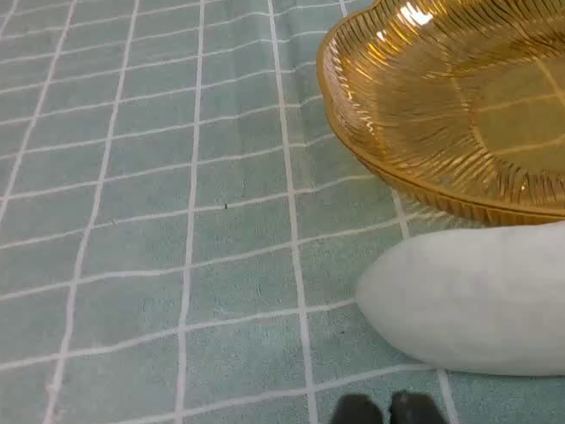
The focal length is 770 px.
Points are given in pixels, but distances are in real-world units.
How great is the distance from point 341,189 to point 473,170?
62 mm

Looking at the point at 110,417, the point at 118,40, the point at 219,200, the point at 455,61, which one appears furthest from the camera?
the point at 118,40

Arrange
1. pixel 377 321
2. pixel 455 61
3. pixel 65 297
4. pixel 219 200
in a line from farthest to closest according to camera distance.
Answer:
pixel 455 61, pixel 219 200, pixel 65 297, pixel 377 321

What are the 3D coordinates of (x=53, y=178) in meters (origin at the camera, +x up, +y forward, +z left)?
(0.017, 0.416, 0.117)

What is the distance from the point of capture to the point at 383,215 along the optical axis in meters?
0.339

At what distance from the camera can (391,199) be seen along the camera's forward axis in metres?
0.348

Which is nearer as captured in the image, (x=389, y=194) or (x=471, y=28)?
(x=389, y=194)

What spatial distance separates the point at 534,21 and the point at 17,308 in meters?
0.310

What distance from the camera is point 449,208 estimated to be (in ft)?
1.028

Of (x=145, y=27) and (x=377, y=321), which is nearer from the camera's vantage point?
(x=377, y=321)

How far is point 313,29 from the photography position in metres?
0.496

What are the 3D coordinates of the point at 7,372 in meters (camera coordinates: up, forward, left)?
(-0.063, 0.313, 0.107)

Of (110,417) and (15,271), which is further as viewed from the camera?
(15,271)

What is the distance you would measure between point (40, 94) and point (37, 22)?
0.365ft

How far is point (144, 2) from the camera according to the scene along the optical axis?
57.5 centimetres

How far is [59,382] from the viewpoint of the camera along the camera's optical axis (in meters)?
0.302

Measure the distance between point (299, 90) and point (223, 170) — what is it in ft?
0.254

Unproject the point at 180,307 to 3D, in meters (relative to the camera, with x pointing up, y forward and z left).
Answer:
(-0.039, 0.321, 0.042)

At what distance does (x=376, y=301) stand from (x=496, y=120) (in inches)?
6.32

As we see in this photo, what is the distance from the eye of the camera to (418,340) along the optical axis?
0.248 m

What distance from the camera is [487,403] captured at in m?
0.252

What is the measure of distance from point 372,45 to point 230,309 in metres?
0.180

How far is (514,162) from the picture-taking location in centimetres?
34.8
